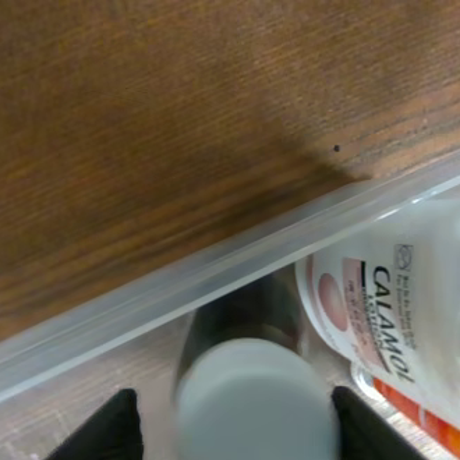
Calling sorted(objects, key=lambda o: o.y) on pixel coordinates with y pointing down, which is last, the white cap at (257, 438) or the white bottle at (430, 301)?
The white cap.
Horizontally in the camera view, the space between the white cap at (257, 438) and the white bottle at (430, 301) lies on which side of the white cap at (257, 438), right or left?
Right.
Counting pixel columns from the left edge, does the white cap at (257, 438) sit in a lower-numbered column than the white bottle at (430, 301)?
Yes.
